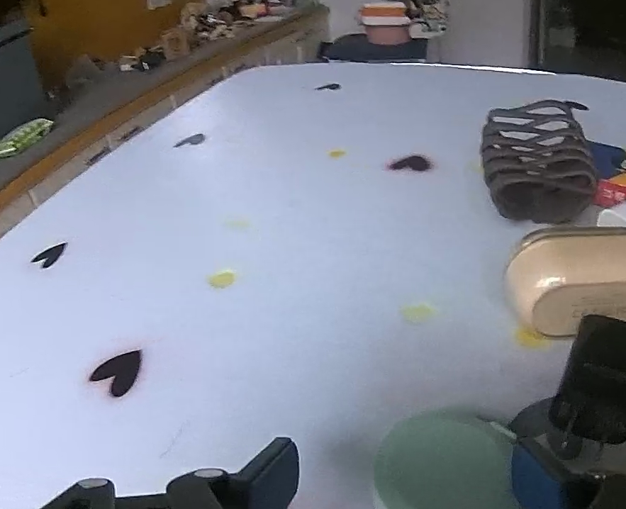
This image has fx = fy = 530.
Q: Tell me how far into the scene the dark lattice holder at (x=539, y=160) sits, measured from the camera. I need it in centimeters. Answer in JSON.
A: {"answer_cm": 25.0}
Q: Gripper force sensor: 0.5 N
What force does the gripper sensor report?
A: 0.5 N
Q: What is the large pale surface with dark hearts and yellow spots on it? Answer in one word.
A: Table
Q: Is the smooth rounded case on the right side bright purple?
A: No, it's beige.
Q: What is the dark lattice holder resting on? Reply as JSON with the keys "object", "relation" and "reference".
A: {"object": "dark lattice holder", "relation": "on", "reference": "table"}
